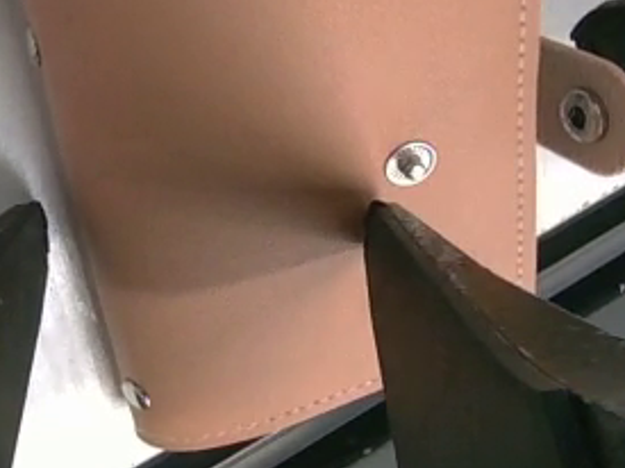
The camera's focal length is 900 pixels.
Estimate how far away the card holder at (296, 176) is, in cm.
14.9
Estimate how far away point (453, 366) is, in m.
0.094
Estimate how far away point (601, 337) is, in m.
0.089
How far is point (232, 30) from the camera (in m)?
0.125
